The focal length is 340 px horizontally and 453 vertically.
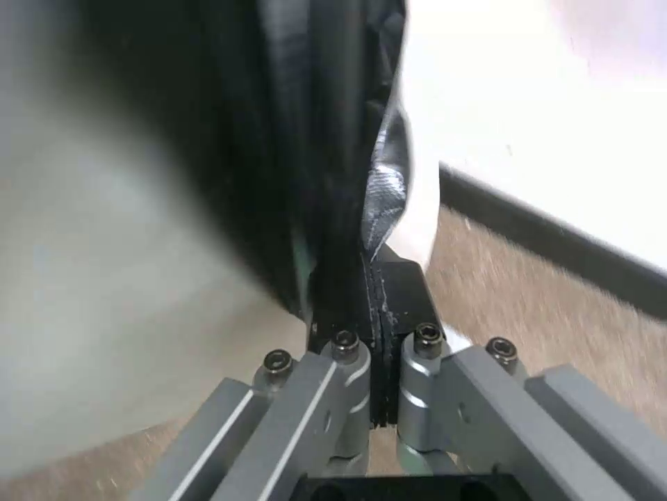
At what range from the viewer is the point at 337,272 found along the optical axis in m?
0.123
